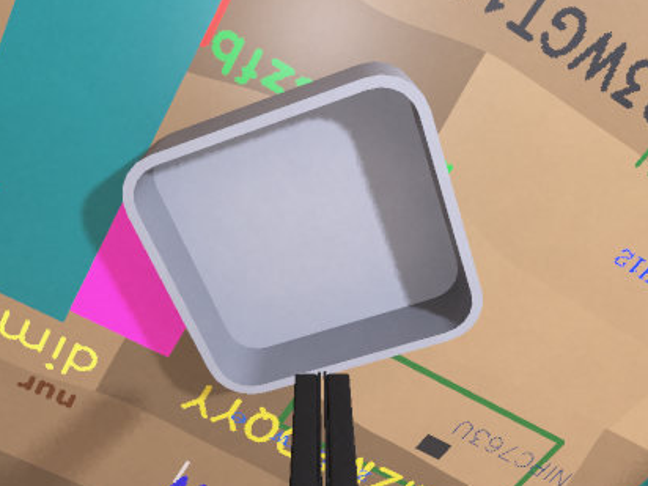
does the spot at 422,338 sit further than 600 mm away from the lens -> no
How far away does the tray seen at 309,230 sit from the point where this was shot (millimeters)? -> The tray seen at 309,230 sits about 232 mm away.
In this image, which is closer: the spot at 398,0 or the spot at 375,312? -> The spot at 398,0 sits closer.
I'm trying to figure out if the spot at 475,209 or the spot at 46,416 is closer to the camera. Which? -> The spot at 475,209, I think.
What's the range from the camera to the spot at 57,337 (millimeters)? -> Maybe 257 mm.
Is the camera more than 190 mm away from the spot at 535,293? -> yes
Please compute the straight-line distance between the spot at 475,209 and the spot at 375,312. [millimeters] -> Roughly 59 mm.
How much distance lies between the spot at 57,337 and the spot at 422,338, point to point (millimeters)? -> 158 mm or so.
